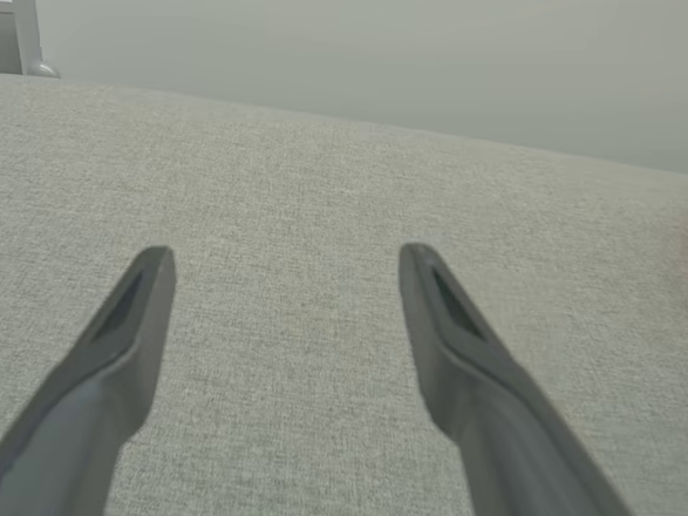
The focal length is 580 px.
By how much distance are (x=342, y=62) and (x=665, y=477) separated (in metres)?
0.527

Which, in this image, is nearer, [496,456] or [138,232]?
[496,456]

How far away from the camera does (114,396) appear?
73mm

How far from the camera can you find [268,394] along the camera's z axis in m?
0.220

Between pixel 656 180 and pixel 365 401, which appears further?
pixel 656 180

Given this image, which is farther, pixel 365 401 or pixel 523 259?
pixel 523 259

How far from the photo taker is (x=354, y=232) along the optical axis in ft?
1.001

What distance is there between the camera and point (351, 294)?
26.9cm

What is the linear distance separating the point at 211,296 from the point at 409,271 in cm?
16.2

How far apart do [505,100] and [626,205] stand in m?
0.311

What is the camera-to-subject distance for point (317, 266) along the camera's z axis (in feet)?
0.913

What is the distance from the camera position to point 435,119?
683 mm

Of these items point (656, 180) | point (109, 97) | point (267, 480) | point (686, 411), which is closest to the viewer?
point (267, 480)

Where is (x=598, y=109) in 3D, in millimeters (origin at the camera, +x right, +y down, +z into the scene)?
(281, -167, 670)

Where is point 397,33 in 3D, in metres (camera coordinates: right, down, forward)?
(0.058, -0.245, 0.623)

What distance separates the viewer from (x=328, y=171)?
351 millimetres

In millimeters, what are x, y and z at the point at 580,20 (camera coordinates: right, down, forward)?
(241, -245, 608)

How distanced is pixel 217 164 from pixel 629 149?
54.6 centimetres

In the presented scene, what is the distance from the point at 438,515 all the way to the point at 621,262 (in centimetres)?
19.6

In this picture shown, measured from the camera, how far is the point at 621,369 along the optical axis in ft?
0.877

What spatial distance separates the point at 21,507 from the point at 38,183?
0.908 feet

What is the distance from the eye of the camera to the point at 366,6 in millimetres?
606

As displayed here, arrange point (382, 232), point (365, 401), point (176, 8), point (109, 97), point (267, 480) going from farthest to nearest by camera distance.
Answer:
point (176, 8), point (109, 97), point (382, 232), point (365, 401), point (267, 480)
